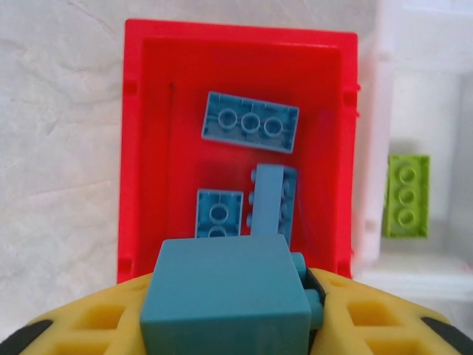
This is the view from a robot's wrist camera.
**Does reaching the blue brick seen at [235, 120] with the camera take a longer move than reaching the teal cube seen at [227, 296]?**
yes

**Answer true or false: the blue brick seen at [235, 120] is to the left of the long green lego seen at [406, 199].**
true

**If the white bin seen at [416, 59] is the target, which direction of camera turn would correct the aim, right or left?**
right

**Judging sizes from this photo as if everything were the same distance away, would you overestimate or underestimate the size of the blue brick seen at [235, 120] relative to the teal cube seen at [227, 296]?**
underestimate

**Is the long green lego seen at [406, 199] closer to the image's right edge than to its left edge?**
yes

